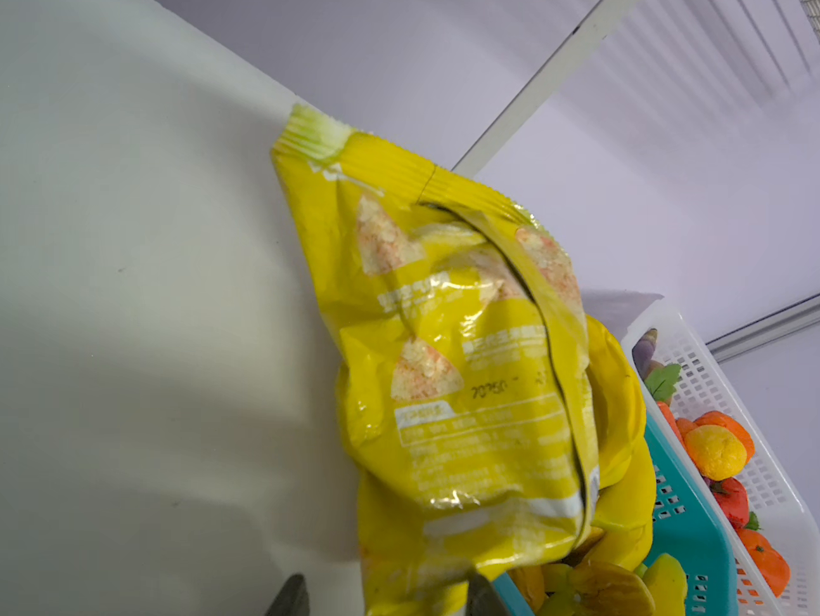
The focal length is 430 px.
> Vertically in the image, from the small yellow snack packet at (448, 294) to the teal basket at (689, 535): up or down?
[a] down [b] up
a
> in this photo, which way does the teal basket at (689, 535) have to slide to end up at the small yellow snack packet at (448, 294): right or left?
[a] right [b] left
b
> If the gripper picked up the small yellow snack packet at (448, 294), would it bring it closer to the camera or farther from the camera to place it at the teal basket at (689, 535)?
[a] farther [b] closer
a
